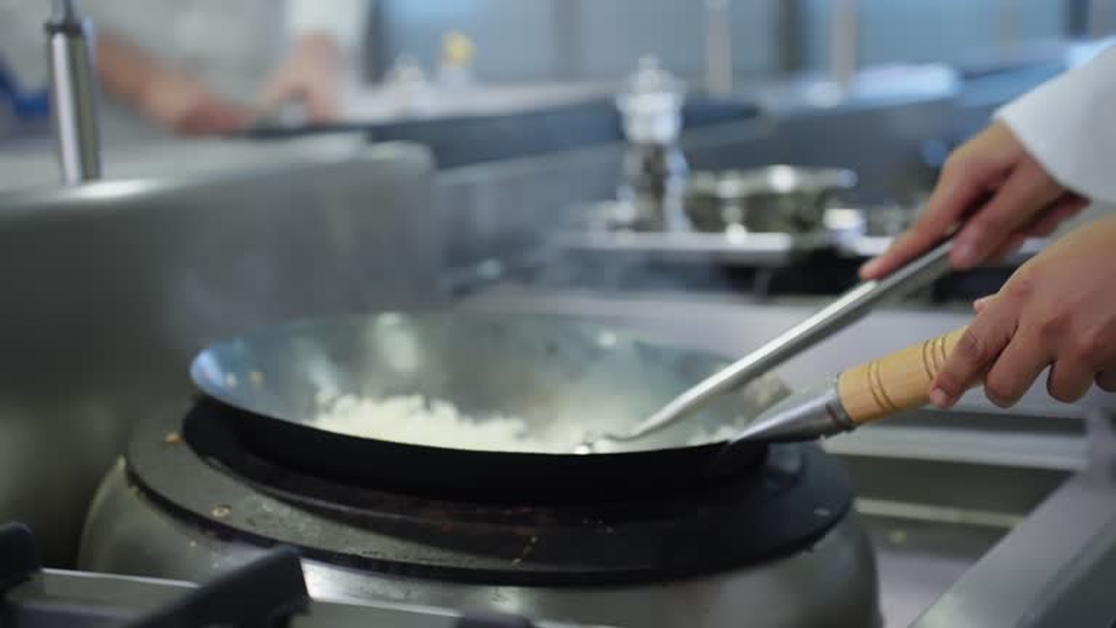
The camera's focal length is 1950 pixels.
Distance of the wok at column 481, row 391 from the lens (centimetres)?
124.6cm.
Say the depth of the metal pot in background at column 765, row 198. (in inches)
75.7in or so.
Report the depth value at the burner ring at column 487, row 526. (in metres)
Approximately 0.998m.
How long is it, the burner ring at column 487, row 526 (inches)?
It comes to about 14.2in.
